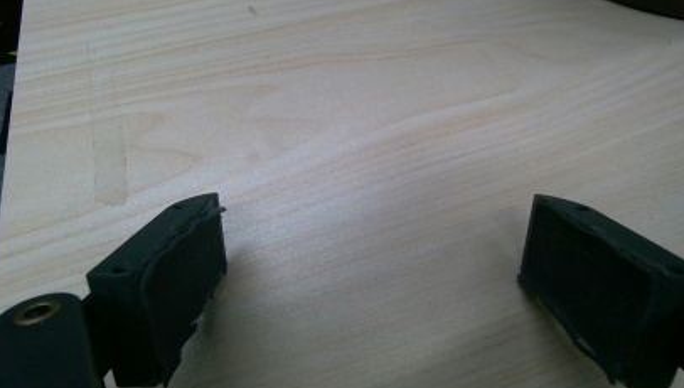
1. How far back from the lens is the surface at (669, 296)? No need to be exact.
6 centimeters
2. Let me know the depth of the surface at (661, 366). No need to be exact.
6 centimeters
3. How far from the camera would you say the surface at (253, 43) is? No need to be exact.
15 centimeters
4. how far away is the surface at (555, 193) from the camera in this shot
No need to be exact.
11 centimeters
